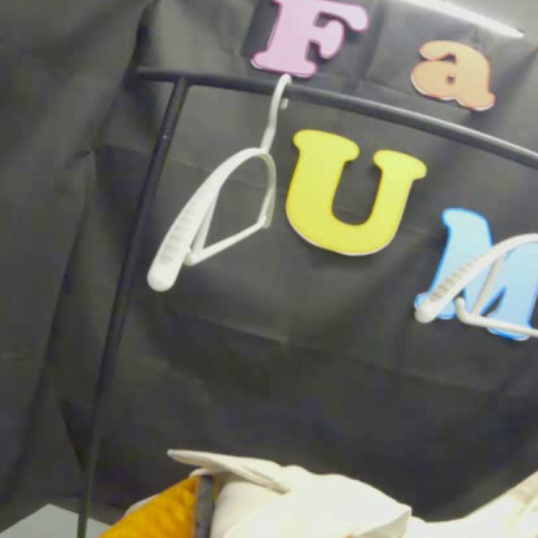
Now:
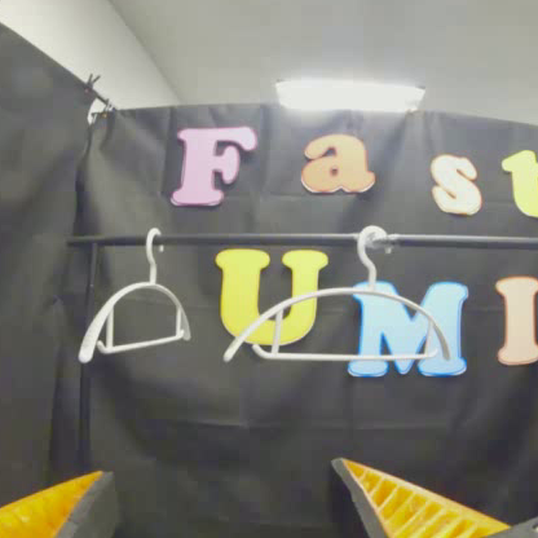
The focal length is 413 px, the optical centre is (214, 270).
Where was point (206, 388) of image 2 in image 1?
[253, 290]
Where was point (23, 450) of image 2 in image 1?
[16, 335]
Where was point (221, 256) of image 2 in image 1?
[302, 135]
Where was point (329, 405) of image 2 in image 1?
[379, 339]
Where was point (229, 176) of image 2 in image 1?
[328, 51]
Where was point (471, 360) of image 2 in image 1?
[535, 329]
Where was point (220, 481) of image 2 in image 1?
[235, 401]
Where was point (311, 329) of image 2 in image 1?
[386, 245]
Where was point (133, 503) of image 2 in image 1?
[131, 412]
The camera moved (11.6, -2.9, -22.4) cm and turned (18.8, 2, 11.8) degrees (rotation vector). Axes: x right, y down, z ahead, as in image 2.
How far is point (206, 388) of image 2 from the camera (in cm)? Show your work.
Match in image 1: (253, 290)
Lens distortion: too large to triangulate
Depth by eye ~ 113.4 cm
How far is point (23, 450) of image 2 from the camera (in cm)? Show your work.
Match in image 1: (16, 335)
Lens distortion: too large to triangulate
Depth by eye ~ 105.2 cm
